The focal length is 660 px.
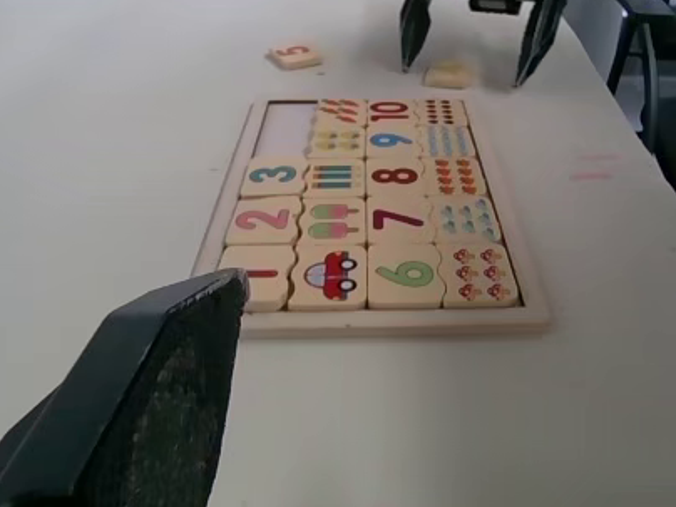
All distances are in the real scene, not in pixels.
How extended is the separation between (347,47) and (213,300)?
1.317 ft

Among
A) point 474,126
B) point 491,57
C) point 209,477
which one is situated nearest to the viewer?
point 209,477

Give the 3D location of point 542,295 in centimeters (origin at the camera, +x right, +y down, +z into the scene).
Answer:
(7.7, 1.6, 24.2)

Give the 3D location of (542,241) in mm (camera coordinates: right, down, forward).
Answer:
(86, -5, 271)

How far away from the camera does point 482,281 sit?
0.800 ft

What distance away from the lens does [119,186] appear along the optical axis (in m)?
0.313

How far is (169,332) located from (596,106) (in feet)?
1.192

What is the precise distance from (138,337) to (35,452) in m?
0.016

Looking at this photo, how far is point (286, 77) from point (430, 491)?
0.303m

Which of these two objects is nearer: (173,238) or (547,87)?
(173,238)

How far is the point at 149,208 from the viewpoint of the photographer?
0.298m

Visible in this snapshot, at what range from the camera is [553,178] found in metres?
0.313

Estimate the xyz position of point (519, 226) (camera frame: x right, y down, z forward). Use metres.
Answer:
(0.078, -0.011, 0.279)

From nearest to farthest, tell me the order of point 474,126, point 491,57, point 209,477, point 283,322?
point 209,477
point 283,322
point 474,126
point 491,57

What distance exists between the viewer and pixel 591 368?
0.699ft

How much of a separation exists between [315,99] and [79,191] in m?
0.142

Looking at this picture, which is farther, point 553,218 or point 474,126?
point 474,126

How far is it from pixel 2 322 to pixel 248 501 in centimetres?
11.7

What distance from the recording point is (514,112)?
14.78 inches

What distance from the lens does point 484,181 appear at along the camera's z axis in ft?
0.996

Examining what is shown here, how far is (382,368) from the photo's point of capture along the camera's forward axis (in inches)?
8.56

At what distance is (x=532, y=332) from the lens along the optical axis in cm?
22.8
